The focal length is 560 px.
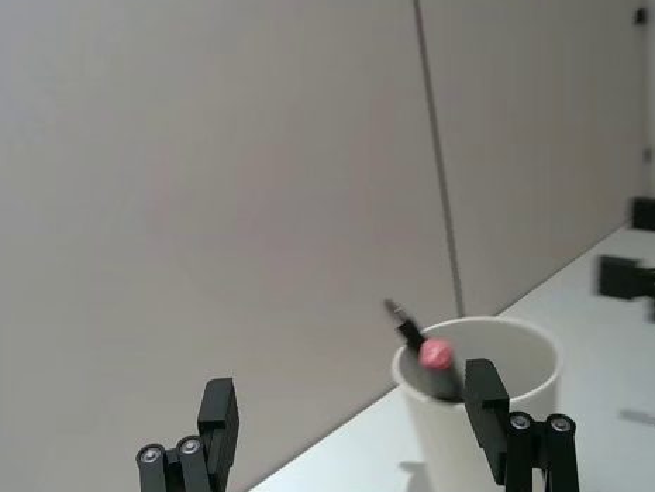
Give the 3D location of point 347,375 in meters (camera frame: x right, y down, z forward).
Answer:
(0.015, 0.101, 0.444)

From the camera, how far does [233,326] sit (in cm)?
37.4

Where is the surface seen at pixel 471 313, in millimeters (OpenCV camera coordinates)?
(137, 64, 533)

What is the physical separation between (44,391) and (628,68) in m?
0.710

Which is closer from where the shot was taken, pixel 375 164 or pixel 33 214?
pixel 33 214

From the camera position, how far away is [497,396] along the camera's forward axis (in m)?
0.163

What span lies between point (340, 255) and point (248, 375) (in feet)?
0.358

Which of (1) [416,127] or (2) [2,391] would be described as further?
(1) [416,127]

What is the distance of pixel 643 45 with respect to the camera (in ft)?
2.250

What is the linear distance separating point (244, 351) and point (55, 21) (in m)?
0.230

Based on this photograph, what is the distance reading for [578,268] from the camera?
2.064 ft

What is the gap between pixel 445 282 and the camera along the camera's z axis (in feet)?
1.659

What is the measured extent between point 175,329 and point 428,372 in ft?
0.547

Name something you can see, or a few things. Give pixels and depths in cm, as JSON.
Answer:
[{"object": "cup", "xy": [433, 439], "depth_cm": 28.0}]

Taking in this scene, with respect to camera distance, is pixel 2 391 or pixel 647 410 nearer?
pixel 2 391

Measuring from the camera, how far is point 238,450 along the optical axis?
38.9cm

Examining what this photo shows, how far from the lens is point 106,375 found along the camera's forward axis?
32.4cm

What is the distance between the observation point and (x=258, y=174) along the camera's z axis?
1.208 ft
